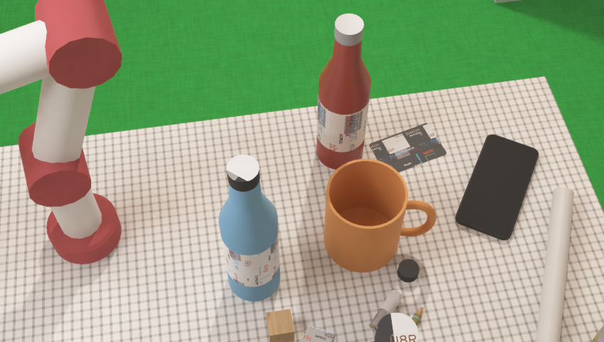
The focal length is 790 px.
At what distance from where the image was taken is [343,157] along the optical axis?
977 millimetres

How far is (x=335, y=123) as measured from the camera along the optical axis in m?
0.922

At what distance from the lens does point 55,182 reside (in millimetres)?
790

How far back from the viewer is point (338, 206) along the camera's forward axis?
3.106ft

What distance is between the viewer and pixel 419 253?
3.076 feet

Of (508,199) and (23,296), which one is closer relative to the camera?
(23,296)

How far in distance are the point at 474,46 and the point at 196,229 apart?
4.565 feet

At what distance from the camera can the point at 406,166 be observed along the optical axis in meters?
1.004

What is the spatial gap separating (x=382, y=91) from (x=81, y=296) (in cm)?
129.1

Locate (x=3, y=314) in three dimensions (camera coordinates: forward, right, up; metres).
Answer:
(0.893, -0.336, -0.161)

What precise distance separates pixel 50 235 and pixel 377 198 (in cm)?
38.1

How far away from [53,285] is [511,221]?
54.2 centimetres

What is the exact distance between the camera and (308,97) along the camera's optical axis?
6.719 ft

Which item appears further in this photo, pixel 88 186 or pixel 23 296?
pixel 23 296

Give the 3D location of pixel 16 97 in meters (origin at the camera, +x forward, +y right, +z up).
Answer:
(2.044, -0.736, 0.188)

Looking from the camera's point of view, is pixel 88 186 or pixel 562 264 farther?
pixel 562 264

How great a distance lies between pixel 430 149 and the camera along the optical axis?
1.017 metres
